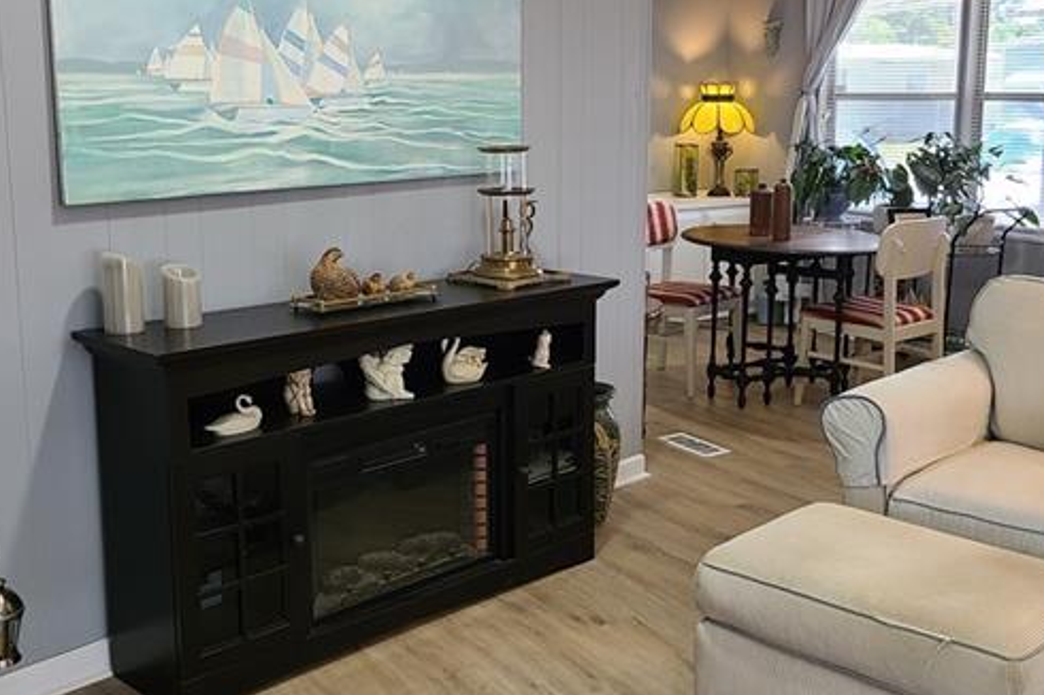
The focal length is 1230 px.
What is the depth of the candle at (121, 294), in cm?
289.6
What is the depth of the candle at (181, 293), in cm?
298.0
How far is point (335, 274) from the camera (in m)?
3.220
